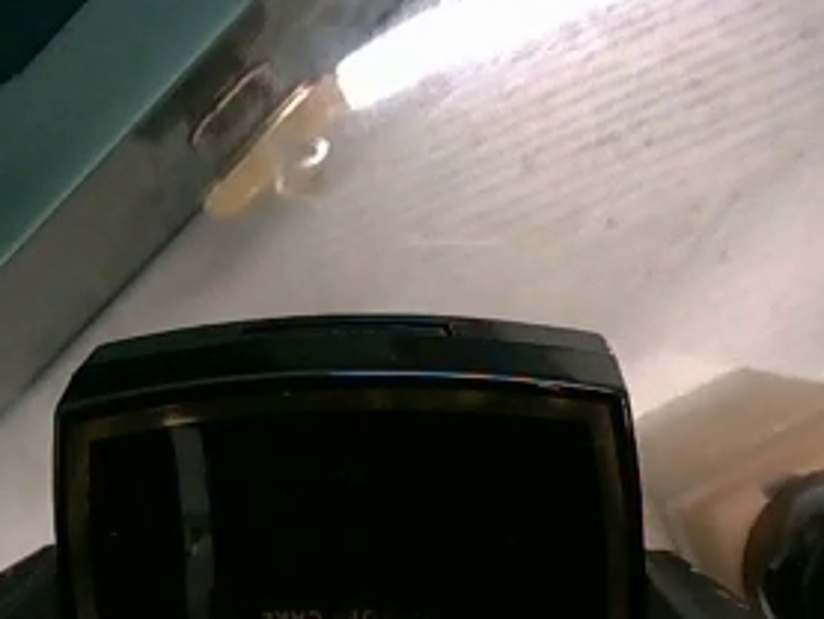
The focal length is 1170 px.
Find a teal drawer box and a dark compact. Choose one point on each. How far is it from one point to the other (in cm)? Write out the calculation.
Teal drawer box: at (49, 120), depth ≈ 20.4 cm
Dark compact: at (352, 534), depth ≈ 12.8 cm
Offset in the image plane ≈ 8.9 cm
Depth offset = 20.4 - 12.8 = 7.6 cm
Straight-line distance = sqrt(offset in the image plane^2 + depth offset^2) = sqrt(8.9^2 + 7.6^2) = 11.7 cm
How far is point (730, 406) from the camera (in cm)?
27.8
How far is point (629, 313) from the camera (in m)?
0.287
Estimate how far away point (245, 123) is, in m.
0.235
